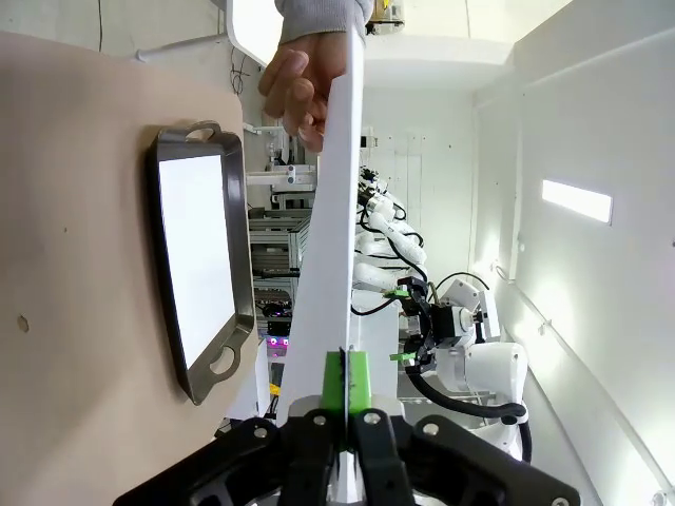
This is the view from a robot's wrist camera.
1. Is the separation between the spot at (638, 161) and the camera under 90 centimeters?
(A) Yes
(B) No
(B) No
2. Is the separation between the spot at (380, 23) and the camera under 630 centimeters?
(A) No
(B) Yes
(B) Yes
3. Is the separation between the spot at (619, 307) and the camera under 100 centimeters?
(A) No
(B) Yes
(A) No
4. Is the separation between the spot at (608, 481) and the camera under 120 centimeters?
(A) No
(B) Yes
(A) No
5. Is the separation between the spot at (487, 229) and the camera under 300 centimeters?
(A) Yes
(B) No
(B) No
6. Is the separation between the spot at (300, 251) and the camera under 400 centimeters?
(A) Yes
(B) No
(A) Yes
